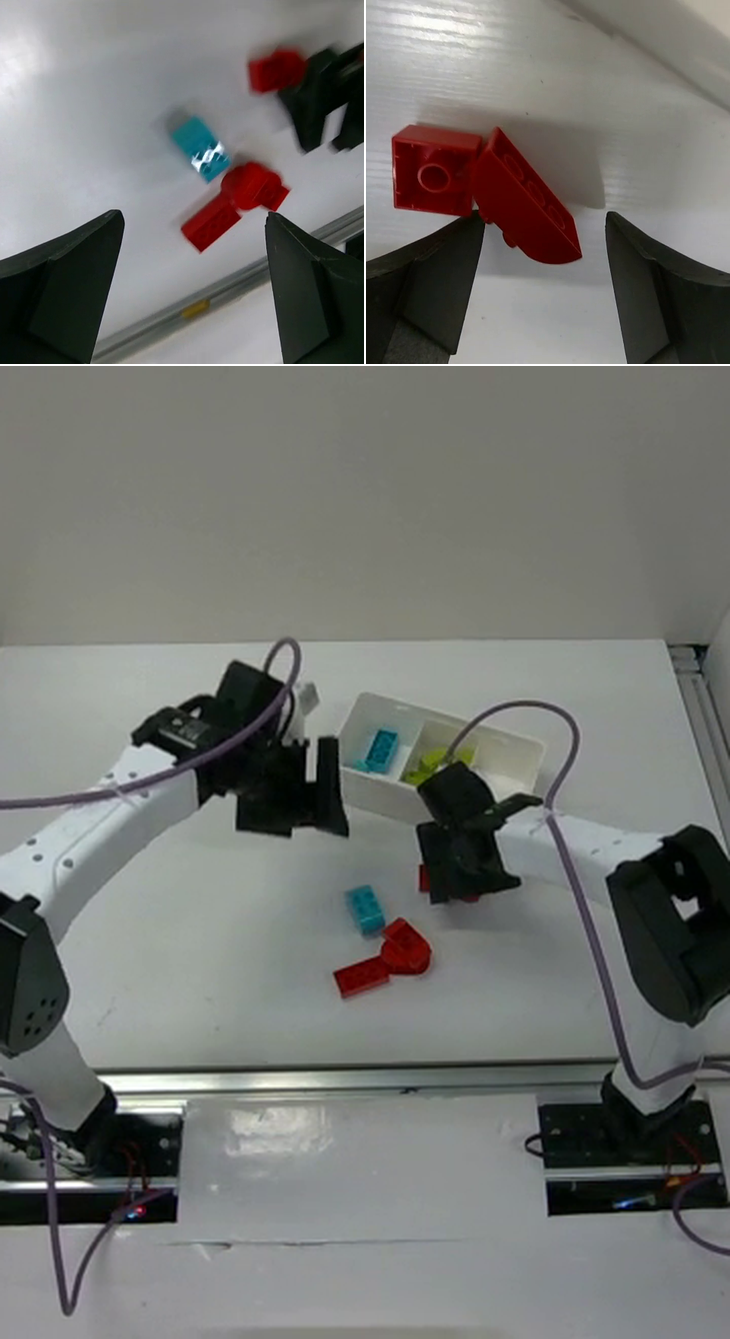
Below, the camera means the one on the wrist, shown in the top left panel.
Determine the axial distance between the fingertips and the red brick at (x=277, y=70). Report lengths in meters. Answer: 0.187 meters.
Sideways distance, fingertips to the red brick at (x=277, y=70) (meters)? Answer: 0.077 meters right.
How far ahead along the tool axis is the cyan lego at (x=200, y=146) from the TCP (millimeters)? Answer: 113 millimeters.
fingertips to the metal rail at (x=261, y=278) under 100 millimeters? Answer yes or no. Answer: No.
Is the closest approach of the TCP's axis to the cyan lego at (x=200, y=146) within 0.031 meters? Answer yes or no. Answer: No.
